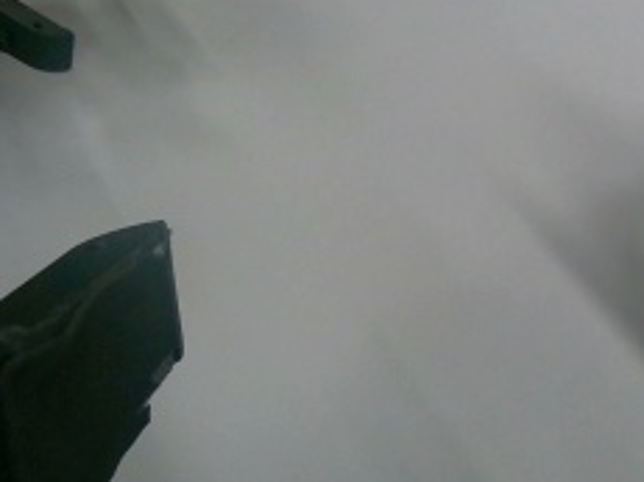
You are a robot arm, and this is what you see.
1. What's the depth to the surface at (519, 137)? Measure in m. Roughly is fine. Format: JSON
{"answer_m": 0.27}
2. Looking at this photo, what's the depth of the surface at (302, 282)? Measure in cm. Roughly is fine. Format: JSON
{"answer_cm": 25}
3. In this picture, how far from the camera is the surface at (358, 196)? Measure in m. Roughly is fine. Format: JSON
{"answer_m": 0.27}
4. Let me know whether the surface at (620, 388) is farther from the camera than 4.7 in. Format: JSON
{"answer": true}
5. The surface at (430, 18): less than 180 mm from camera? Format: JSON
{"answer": false}
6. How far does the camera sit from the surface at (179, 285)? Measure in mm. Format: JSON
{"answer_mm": 256}
